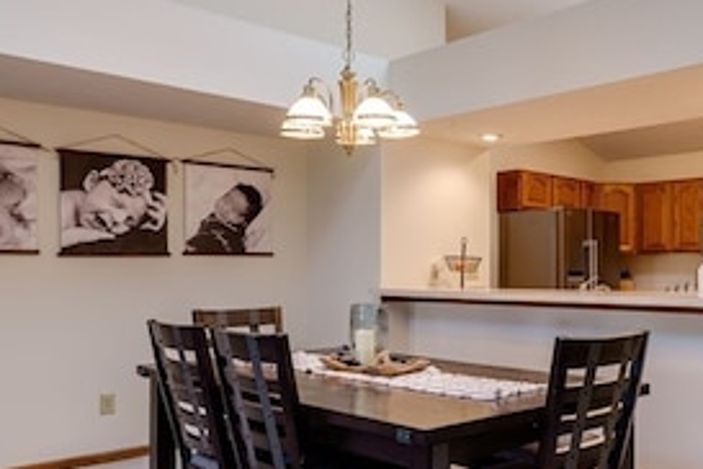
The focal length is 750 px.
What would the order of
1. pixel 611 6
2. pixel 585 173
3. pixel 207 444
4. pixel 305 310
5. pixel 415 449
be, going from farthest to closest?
pixel 585 173, pixel 305 310, pixel 611 6, pixel 207 444, pixel 415 449

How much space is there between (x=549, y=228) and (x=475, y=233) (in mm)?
561

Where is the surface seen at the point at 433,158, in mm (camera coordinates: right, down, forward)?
(592, -520, 5229)

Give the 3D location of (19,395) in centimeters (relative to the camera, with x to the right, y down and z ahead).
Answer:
(-174, 89, 465)

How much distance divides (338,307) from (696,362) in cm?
259

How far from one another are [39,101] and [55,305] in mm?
1126

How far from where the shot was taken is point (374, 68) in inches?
195

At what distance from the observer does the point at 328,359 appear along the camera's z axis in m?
3.34

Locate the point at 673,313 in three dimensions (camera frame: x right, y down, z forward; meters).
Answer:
(1.53, 0.37, 3.35)

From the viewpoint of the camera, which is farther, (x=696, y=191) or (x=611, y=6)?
(x=696, y=191)

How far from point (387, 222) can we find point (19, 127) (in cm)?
206

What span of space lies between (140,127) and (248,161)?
0.71m

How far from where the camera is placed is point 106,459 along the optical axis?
4831 millimetres

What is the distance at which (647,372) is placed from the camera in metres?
3.57

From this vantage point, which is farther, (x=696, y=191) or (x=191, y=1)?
(x=696, y=191)

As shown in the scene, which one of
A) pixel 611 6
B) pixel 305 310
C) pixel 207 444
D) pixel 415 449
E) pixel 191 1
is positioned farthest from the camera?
pixel 305 310

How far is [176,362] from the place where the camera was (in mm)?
2809

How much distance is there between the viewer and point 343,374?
3.01 meters

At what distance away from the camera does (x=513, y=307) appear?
432 cm

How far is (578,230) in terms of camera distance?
5.61 meters

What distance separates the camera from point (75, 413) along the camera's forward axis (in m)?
4.80

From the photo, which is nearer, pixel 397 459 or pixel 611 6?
pixel 397 459

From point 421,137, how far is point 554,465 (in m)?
3.33
